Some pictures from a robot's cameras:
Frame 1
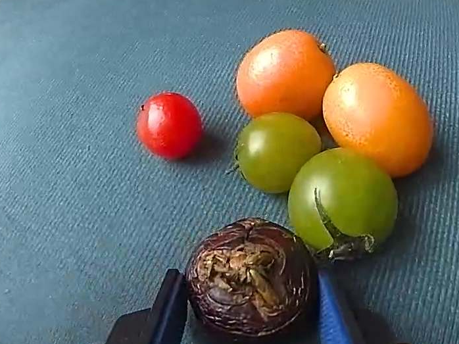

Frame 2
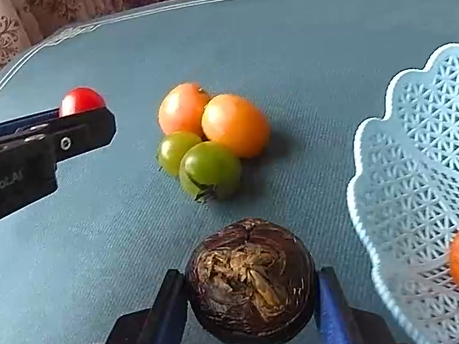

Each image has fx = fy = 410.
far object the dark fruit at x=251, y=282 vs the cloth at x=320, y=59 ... cloth
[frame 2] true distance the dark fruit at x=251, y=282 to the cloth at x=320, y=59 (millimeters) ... 258
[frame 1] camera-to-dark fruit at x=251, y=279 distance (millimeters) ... 106
